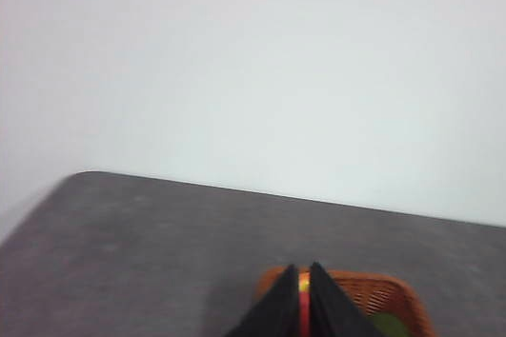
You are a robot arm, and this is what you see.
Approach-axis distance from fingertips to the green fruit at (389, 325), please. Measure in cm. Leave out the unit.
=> 28.1
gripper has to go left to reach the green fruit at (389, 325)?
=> no
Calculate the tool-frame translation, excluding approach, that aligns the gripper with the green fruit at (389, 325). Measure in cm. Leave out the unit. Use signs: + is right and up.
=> (9.2, -25.1)
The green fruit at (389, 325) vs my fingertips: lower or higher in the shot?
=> lower
